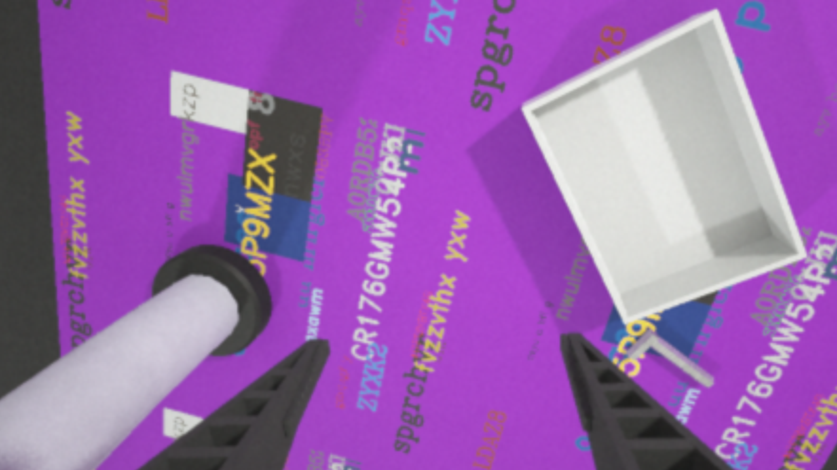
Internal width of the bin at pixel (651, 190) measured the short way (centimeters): 10.6
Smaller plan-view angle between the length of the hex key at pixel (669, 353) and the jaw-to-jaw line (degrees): 38
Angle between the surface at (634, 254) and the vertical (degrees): 90
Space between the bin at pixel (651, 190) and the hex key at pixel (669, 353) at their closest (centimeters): 3.1
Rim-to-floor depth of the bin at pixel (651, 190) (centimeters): 3.4
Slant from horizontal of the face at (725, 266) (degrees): 90
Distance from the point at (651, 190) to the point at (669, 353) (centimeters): 12.2
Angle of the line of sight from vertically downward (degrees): 23
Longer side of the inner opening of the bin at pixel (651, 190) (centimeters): 14.7
